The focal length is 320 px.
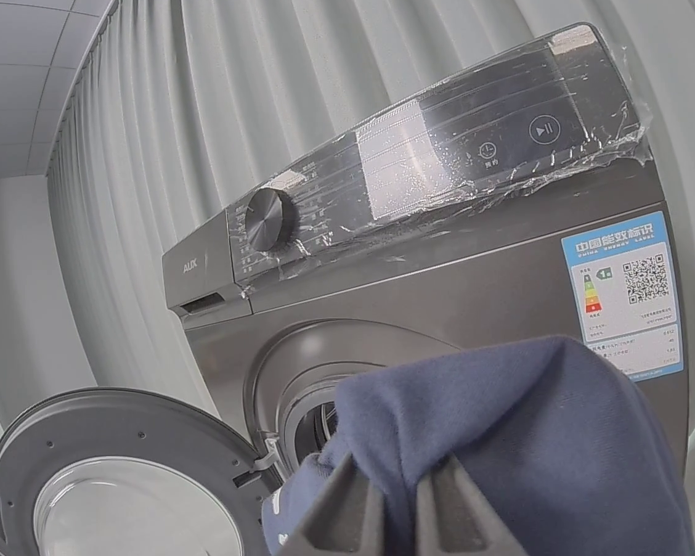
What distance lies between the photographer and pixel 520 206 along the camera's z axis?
0.18 m

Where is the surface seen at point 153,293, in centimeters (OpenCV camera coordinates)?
(-104.0, 9.2, 160.4)

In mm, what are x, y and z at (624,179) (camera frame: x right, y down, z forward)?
(158, -56, 138)

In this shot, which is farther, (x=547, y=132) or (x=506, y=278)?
(x=506, y=278)

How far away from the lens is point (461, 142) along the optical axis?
0.18m

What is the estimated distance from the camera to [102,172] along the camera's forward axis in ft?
6.01

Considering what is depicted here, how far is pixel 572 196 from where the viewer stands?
0.516 feet

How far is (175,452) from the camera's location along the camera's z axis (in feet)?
1.21

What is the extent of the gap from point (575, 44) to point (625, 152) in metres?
0.07

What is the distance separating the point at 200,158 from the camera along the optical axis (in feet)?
3.79

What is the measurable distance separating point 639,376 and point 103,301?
9.829ft

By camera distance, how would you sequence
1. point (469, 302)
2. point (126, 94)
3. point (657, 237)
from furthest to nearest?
1. point (126, 94)
2. point (469, 302)
3. point (657, 237)

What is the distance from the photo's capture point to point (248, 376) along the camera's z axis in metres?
0.40

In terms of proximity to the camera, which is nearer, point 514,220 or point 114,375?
point 514,220

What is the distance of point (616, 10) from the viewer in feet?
1.37

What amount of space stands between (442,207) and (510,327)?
0.311 feet

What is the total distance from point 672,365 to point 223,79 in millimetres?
1338

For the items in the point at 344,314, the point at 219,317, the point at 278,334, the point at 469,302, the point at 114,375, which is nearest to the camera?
the point at 469,302

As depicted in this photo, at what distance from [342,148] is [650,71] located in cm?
76.0

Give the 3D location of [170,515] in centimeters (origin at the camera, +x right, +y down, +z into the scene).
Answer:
(-24.8, 32.0, 35.4)

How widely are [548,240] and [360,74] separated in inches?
31.33

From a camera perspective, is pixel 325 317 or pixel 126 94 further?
pixel 126 94

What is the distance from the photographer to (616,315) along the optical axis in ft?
0.52
